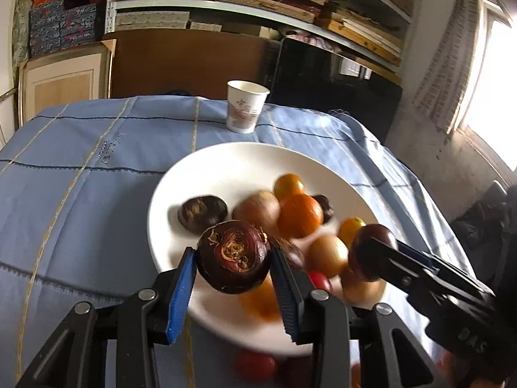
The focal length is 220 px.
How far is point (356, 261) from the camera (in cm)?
12.0
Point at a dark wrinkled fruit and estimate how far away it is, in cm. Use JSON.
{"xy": [232, 254], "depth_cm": 11.1}
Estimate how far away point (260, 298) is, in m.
0.14
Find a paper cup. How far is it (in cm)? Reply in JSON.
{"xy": [246, 97], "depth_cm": 33.7}
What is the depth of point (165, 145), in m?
0.32
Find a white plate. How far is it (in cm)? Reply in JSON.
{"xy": [230, 170], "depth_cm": 27.5}
